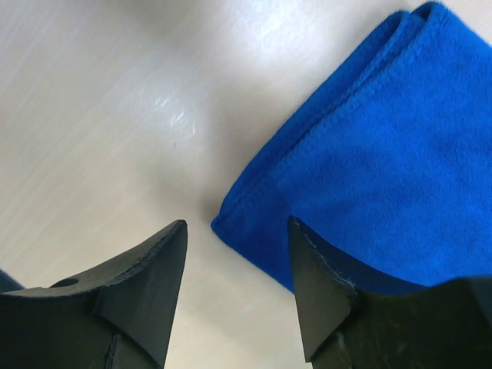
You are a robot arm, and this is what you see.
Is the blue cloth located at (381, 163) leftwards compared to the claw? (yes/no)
no
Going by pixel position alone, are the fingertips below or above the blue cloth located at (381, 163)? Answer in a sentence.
In the picture, the fingertips are below the blue cloth located at (381, 163).
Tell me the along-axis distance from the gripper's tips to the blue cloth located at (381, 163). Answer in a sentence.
The fingertips would draw level with the blue cloth located at (381, 163) after a forward move of 0.024m.
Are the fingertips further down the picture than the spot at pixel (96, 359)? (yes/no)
No.
